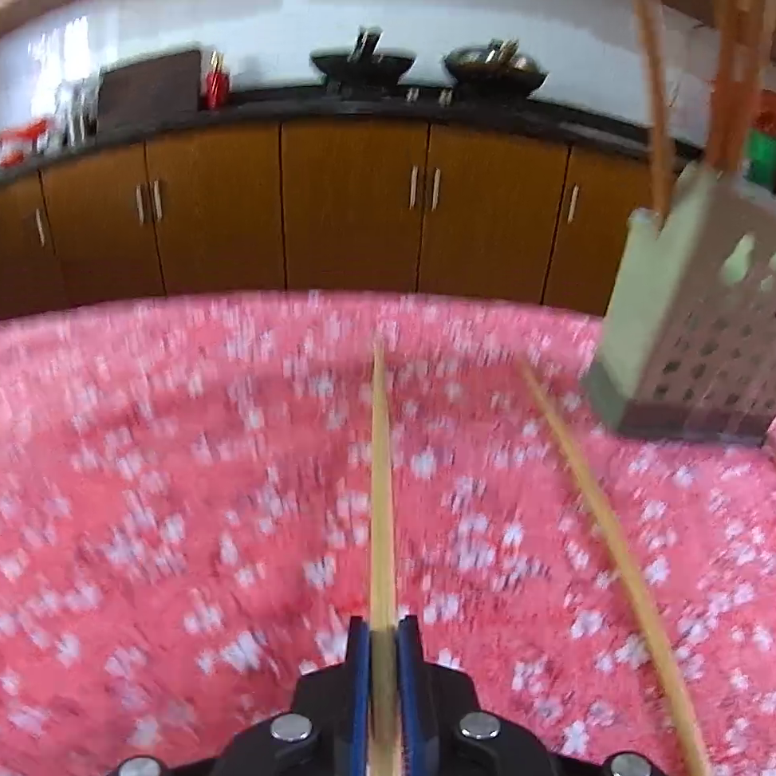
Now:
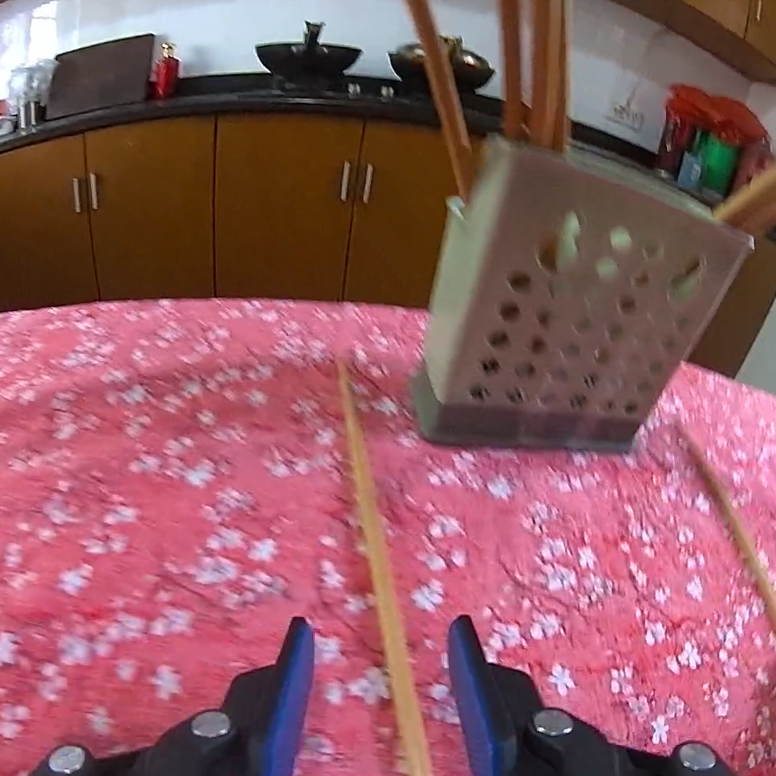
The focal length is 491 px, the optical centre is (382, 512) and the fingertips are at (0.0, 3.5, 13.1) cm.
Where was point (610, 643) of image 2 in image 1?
out of view
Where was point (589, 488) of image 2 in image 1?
[746, 476]
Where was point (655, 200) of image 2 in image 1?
out of view
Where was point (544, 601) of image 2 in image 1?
[739, 572]
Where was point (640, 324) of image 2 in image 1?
out of view
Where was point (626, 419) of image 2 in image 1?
[764, 415]
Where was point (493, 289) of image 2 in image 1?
[684, 302]
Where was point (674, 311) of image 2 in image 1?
out of view
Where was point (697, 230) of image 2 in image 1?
out of view
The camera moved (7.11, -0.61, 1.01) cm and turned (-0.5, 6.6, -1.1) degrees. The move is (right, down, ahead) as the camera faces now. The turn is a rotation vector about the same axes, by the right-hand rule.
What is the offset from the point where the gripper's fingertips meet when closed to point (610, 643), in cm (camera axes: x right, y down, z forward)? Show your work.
Match in image 1: out of view, so can't triangulate
Depth ≈ 16.7 cm
Right of the camera ≈ 8.6 cm
Down from the camera ≈ 4.9 cm
Offset = (right, down, depth) − fingertips = (8.6, 4.9, 16.7) − (0.0, 3.5, 13.1) = (8.6, 1.4, 3.6) cm
Would closing now pinch that exact spot? no
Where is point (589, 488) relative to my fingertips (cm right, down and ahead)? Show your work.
Match in image 1: (746, 476)
Lens distortion: too large to triangulate
Depth ≈ 22.6 cm
Right of the camera ≈ 10.2 cm
Down from the camera ≈ -1.2 cm
Offset = (right, down, depth) − fingertips = (10.2, -1.2, 22.6) − (0.0, 3.5, 13.1) = (10.2, -4.7, 9.5) cm
Would closing now pinch that exact spot? no
